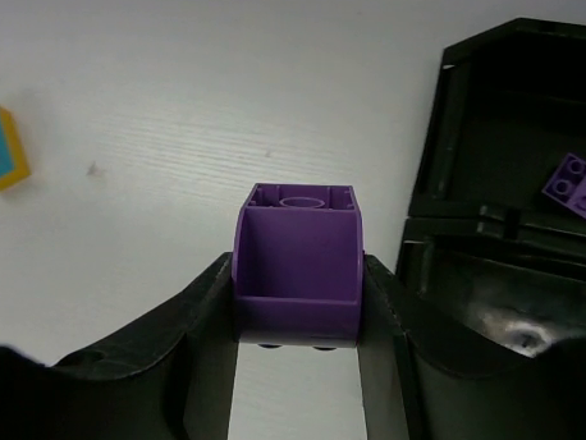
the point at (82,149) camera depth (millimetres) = 403
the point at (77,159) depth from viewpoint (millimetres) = 402
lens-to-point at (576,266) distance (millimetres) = 290
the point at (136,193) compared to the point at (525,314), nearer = point at (525,314)
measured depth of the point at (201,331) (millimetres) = 91
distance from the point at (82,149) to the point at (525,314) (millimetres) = 348
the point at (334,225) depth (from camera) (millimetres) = 129
